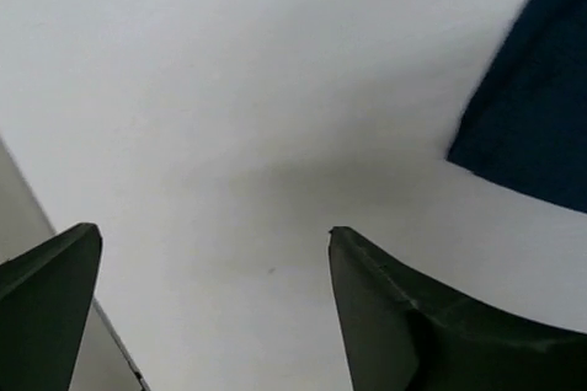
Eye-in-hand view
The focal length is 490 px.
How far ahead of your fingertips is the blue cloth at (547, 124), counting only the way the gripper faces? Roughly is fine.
approx. 6 centimetres
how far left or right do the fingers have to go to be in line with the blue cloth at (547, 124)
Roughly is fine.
14 centimetres right
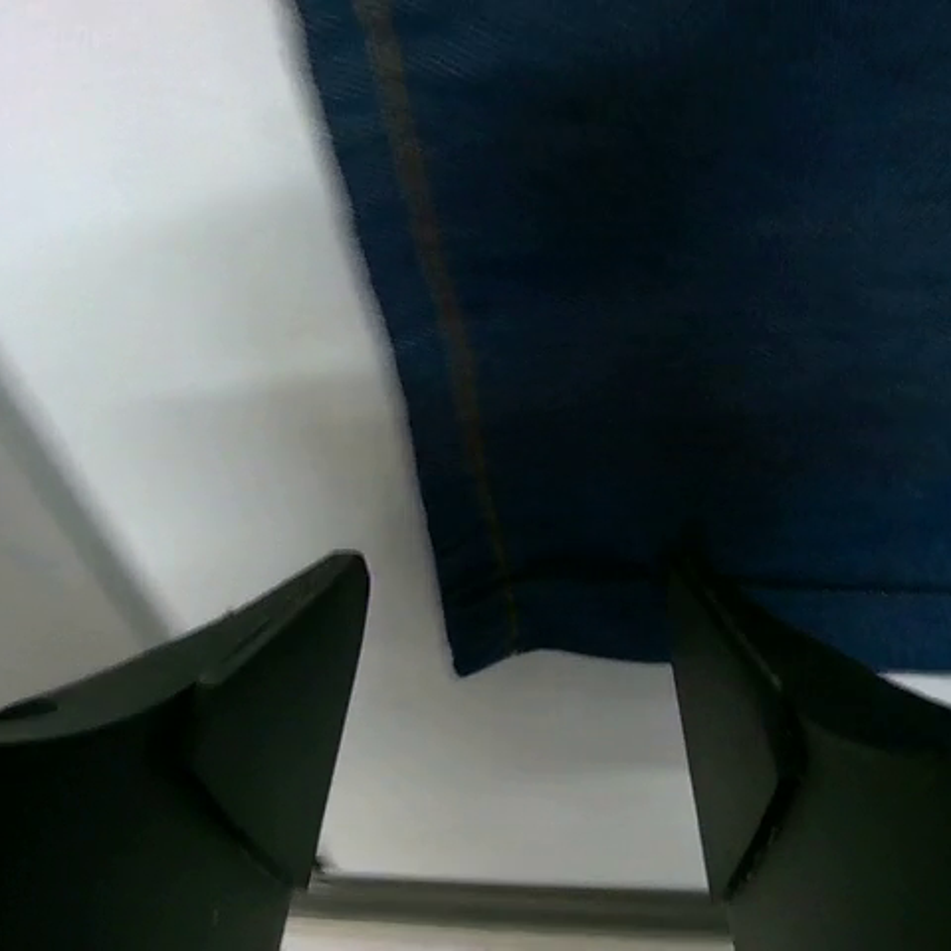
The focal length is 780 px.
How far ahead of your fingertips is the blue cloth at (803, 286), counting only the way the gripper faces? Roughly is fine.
approx. 1 centimetre
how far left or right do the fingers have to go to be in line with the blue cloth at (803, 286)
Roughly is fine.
4 centimetres right
